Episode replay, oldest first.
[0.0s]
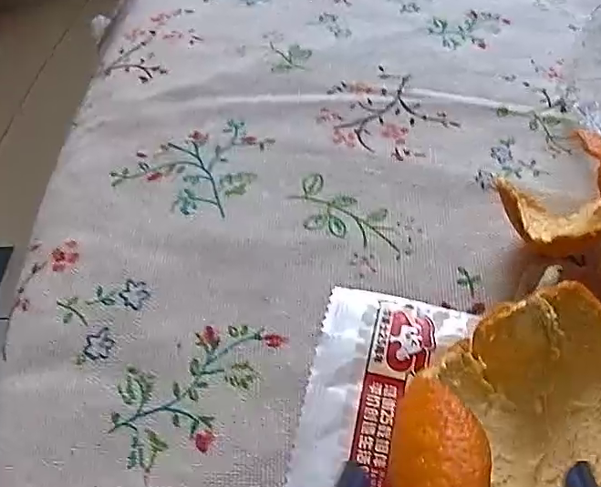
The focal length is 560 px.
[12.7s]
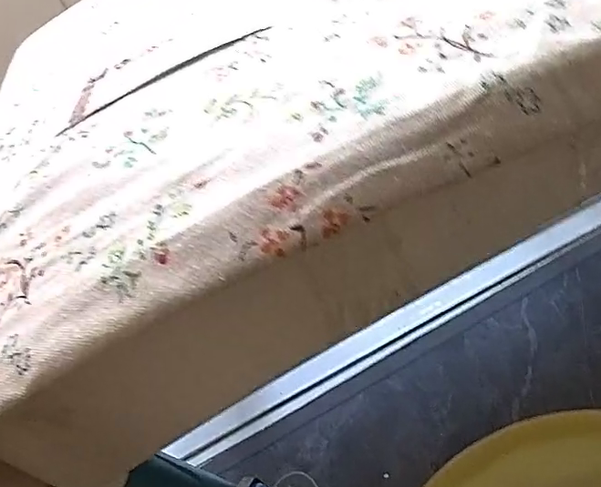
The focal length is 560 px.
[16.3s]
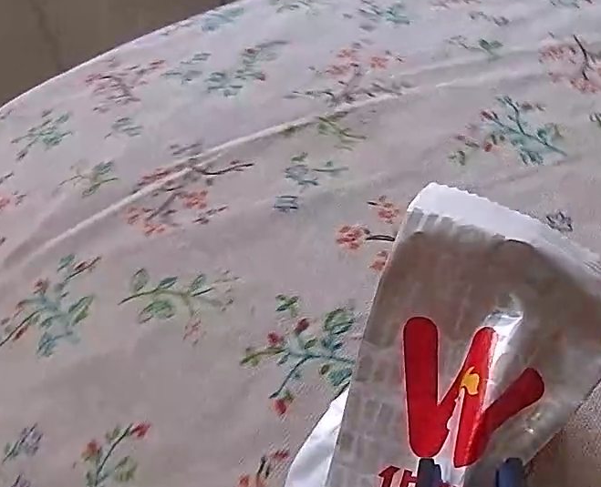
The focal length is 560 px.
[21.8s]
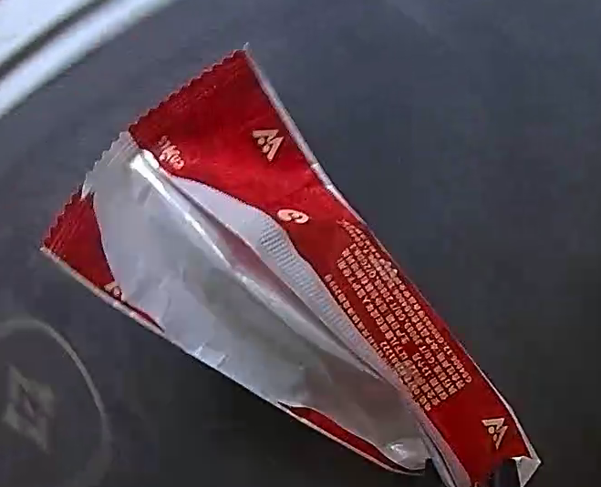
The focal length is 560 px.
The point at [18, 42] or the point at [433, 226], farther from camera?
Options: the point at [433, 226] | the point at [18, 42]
the point at [18, 42]
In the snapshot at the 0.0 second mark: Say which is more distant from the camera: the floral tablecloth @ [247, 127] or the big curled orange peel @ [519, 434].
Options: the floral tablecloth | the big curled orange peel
the floral tablecloth
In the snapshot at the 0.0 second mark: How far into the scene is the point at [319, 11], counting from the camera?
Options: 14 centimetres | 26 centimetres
26 centimetres
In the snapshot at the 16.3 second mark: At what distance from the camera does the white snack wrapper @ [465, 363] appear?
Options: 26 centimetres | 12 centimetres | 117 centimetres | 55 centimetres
12 centimetres
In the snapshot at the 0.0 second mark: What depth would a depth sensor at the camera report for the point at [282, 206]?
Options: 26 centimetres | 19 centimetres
19 centimetres
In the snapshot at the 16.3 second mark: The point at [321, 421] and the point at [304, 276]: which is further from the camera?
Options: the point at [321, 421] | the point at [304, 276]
the point at [304, 276]
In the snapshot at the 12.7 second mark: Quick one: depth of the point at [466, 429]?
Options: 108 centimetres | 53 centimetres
53 centimetres
